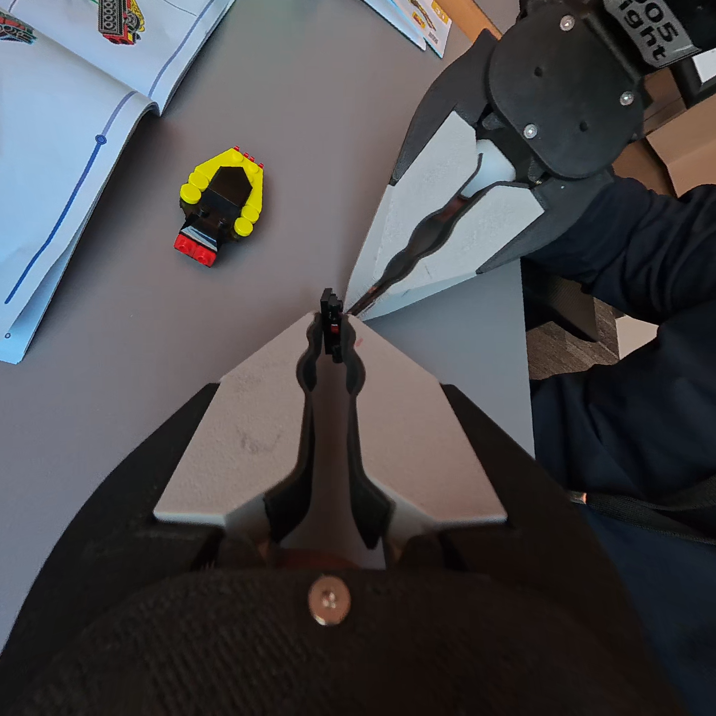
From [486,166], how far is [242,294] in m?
0.14

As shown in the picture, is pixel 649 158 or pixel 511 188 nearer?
pixel 511 188

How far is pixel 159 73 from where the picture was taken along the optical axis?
15.5cm

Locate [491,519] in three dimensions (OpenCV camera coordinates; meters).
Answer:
(0.024, 0.029, 0.067)

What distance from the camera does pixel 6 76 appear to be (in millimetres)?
104

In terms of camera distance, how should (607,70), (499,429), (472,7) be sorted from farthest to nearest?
(472,7) → (607,70) → (499,429)

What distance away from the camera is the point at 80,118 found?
0.11 metres

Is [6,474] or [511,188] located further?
[511,188]

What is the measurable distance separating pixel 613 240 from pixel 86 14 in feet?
1.44

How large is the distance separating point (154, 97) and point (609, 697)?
0.747 feet

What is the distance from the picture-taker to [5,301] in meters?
0.10

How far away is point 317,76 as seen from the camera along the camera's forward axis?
0.24 metres

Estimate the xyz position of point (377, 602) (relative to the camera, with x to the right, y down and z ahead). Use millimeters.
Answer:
(2, 34, 51)

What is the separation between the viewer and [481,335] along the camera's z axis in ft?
0.85

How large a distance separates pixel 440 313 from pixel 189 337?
0.523ft

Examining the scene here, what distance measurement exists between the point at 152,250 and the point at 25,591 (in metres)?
0.12

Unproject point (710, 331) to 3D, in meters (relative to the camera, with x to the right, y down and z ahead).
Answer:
(0.263, -0.021, 0.289)

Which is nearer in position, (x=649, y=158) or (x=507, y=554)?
(x=507, y=554)

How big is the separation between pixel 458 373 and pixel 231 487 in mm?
185

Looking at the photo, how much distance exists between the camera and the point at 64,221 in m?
0.11

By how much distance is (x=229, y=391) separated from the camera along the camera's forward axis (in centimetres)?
9.1

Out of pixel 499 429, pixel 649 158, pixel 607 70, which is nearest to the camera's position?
pixel 499 429

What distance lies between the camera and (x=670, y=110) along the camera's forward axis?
12.996 ft
